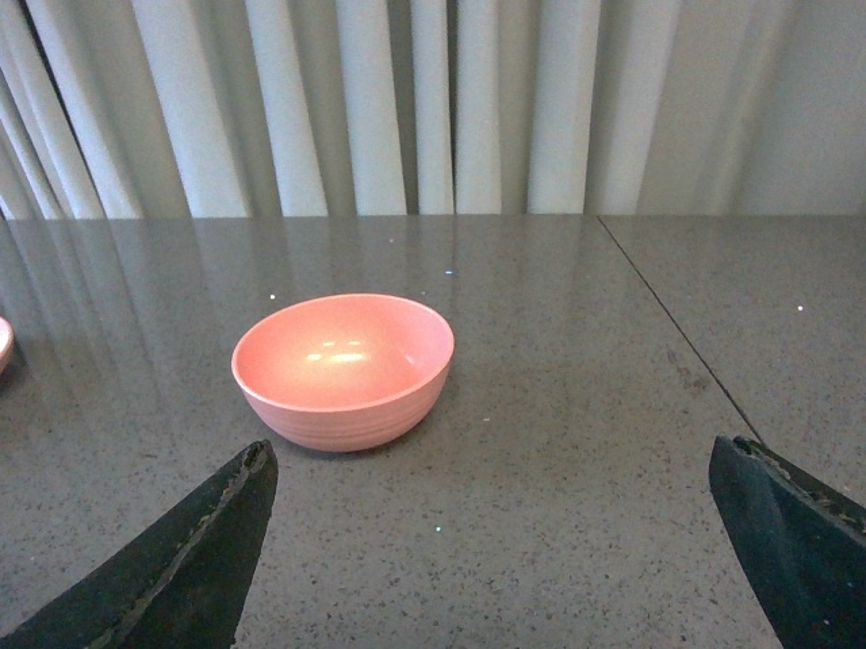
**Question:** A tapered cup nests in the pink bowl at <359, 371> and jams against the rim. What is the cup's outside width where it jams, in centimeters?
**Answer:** 13.3cm

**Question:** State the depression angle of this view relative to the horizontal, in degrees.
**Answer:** 29°

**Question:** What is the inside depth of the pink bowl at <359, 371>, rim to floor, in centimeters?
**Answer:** 5.6cm

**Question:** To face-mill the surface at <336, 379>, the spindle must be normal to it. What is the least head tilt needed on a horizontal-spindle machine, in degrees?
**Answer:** 75°

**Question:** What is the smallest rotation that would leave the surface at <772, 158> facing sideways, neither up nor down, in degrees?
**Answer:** 1°

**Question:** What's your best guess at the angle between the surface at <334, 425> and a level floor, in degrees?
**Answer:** 72°

